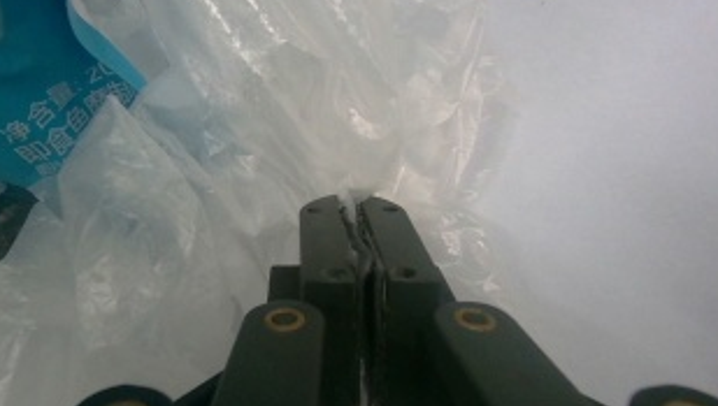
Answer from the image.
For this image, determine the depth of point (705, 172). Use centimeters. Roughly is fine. It's roughly 13 centimeters from the lens.
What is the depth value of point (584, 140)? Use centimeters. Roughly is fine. 13 centimeters or so.
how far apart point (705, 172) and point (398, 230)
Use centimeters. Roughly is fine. Around 8 centimeters.
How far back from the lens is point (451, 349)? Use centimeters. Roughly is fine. It's about 7 centimeters away.
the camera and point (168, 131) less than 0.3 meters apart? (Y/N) Y.
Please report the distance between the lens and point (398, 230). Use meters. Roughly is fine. About 0.09 meters.
